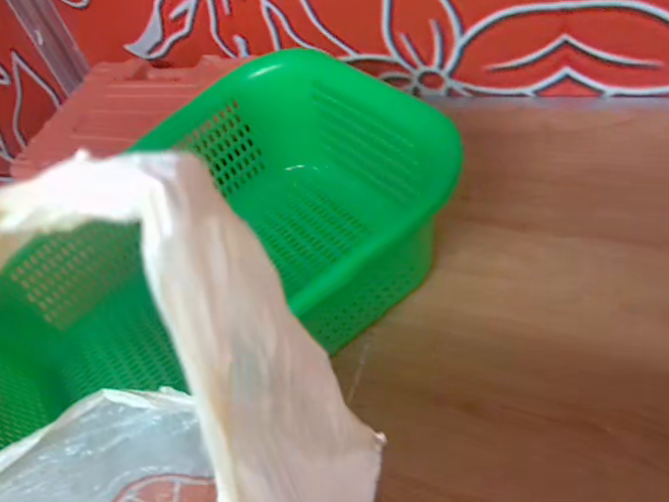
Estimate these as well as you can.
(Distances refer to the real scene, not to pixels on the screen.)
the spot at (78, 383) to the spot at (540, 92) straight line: 45.8 cm.
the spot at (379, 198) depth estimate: 56.1 cm.
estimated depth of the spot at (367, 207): 56.8 cm.
